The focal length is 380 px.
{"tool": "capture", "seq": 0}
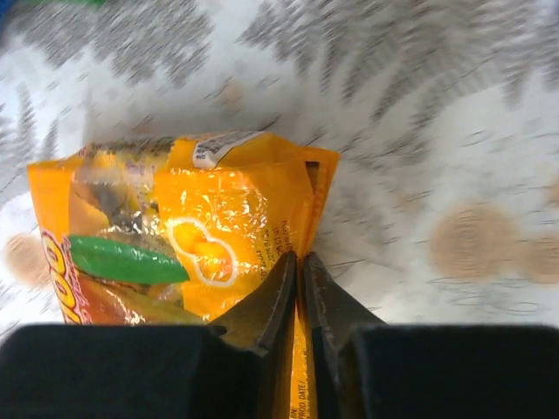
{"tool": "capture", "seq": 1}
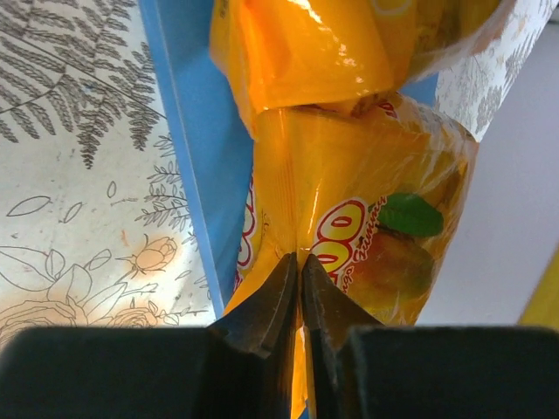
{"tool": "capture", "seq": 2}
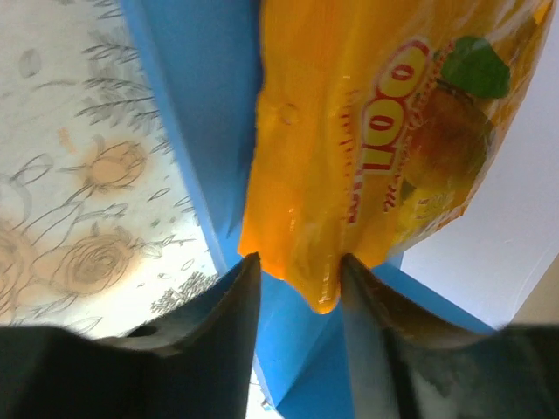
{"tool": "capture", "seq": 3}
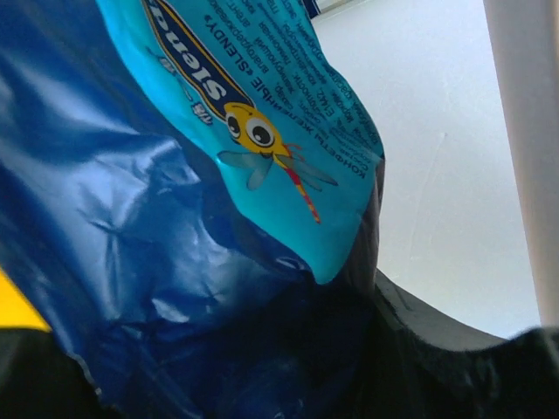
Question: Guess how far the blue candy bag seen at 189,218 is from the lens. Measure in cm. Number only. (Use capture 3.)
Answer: 7

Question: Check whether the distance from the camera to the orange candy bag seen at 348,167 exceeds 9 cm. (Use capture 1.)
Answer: yes

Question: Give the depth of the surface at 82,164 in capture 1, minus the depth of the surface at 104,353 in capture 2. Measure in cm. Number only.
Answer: 9

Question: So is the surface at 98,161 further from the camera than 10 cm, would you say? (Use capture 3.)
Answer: no

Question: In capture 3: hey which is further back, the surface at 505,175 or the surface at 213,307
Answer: surface at 505,175

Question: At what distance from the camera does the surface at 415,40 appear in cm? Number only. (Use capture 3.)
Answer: 49

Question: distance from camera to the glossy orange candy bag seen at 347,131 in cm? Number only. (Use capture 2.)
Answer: 11

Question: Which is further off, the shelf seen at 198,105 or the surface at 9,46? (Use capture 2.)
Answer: shelf seen at 198,105

